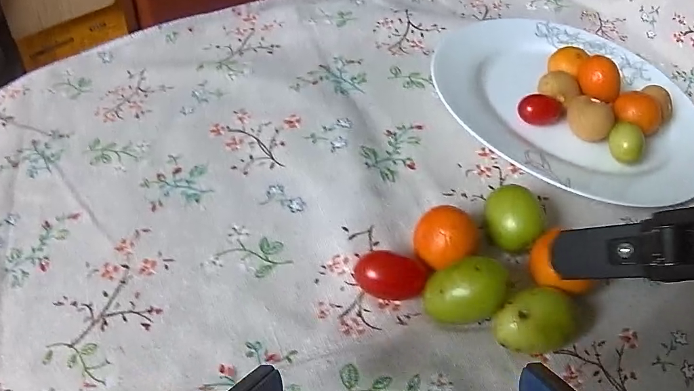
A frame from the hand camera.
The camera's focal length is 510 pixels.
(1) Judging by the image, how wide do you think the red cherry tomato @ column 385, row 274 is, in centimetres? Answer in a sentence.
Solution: The physical width of the red cherry tomato @ column 385, row 274 comes out to 2.0 centimetres.
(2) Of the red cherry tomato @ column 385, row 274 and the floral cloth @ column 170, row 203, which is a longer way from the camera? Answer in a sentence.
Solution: Between the floral cloth @ column 170, row 203 and the red cherry tomato @ column 385, row 274, the one that lies farther from the camera is the floral cloth.
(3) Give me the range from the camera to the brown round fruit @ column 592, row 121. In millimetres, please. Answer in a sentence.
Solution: The brown round fruit @ column 592, row 121 has a depth from the camera of 281 millimetres.
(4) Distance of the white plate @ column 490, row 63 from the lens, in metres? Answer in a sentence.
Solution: The white plate @ column 490, row 63 sits 0.339 metres from the camera.
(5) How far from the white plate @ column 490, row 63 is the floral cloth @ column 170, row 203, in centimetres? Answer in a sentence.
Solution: The actual distance between the floral cloth @ column 170, row 203 and the white plate @ column 490, row 63 is close to 23.3 centimetres.
